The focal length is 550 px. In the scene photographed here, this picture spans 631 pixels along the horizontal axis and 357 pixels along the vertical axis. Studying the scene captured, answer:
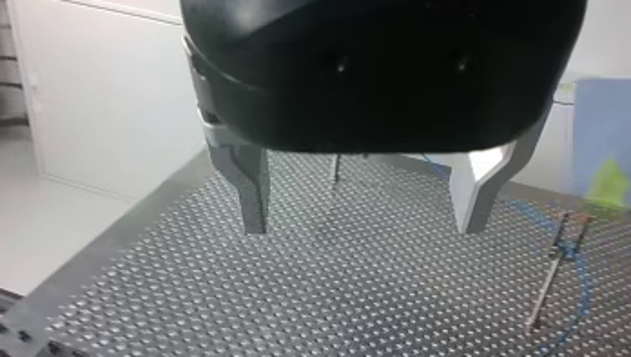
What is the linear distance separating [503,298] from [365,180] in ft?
1.108

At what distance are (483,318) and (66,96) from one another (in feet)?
5.380

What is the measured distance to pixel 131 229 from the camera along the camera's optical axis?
78.8 cm

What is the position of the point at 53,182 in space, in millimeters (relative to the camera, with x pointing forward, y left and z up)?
(2082, 981, -14)

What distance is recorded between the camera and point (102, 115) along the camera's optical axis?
1.867 m

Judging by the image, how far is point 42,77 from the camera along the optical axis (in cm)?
187.1

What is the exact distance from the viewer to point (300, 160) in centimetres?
103.5

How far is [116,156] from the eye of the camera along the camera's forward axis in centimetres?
192.8

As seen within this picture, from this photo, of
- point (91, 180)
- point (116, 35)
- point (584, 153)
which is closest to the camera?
point (584, 153)

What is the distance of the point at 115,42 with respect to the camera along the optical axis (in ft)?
5.640

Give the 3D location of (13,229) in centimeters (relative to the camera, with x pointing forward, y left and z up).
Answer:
(181.8, 99.0, -16.7)

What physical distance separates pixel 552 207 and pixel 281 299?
1.833 ft

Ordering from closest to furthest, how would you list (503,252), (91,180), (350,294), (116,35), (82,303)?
(82,303) < (350,294) < (503,252) < (116,35) < (91,180)

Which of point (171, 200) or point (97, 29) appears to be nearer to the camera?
point (171, 200)

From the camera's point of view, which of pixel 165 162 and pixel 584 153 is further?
pixel 165 162

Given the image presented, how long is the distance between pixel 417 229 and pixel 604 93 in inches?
30.28

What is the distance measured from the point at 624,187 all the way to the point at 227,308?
2.560 ft

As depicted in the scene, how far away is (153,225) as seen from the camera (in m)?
0.803

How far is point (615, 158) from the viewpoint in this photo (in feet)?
4.067

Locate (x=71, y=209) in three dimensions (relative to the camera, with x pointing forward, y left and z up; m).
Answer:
(1.942, 0.854, -0.109)

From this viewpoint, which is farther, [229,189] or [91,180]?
[91,180]

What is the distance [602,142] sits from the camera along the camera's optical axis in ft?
4.173

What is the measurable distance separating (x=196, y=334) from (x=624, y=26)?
134.7 cm
